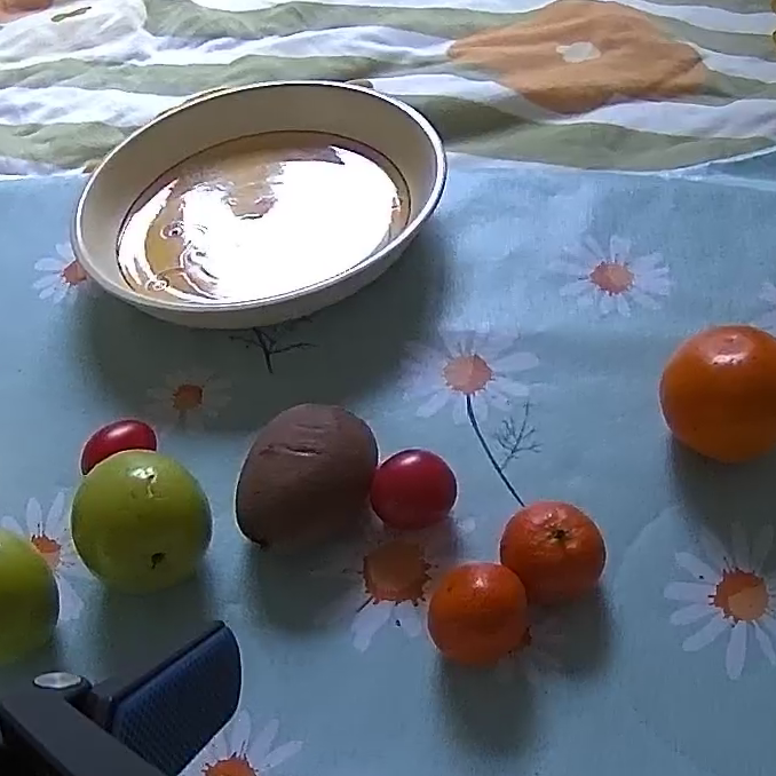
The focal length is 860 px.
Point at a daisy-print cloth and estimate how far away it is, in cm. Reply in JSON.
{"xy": [640, 733], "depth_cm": 28.7}
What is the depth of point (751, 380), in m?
0.33
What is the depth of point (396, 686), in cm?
29.6
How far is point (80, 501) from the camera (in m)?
0.29
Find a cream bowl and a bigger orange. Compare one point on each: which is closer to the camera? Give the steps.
Cream bowl: at (207, 221), depth ≈ 43.8 cm
Bigger orange: at (735, 387), depth ≈ 33.1 cm
Comparison: 33.1 < 43.8
Closer: bigger orange
